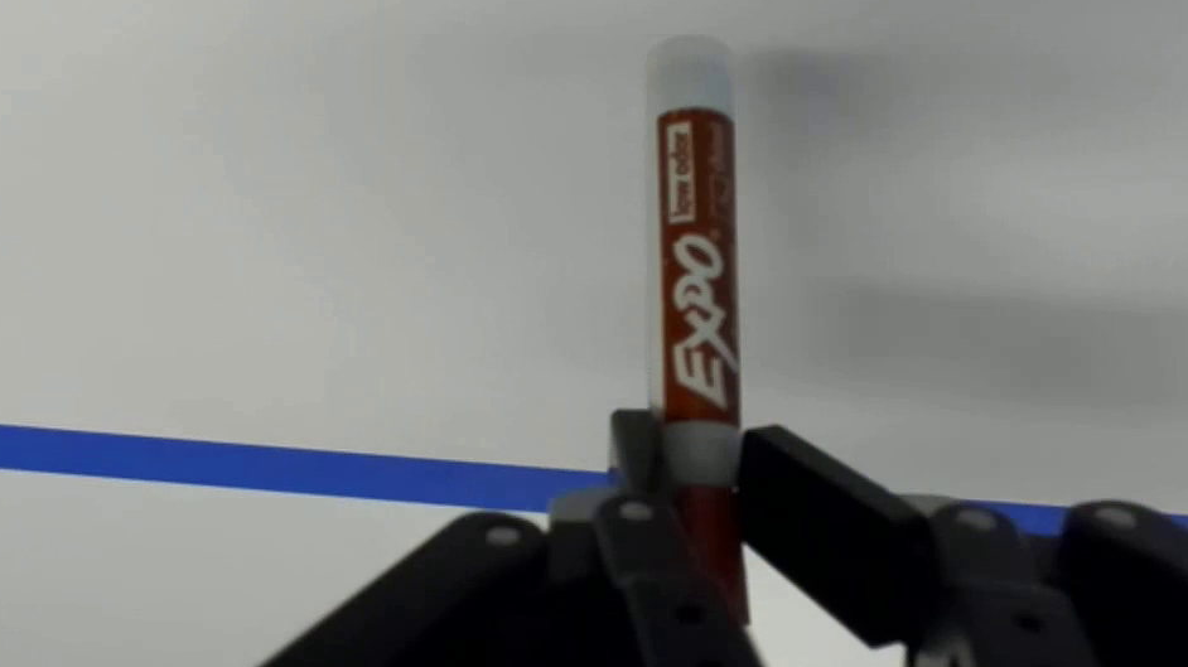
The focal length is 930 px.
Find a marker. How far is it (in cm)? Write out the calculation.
Position in the image: (691, 251)
Edge pixels: (650, 329), (737, 327)
Size in pixels = √((737 - 650)² + (329 - 327)²) = 87 px
True size ≈ 1.6 cm
Depth = focal length · true size / size in pixels = 930 · 1.6 / 87 = 17.1 cm
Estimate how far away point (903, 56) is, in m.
0.24
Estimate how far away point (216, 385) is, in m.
0.33
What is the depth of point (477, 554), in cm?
11.5
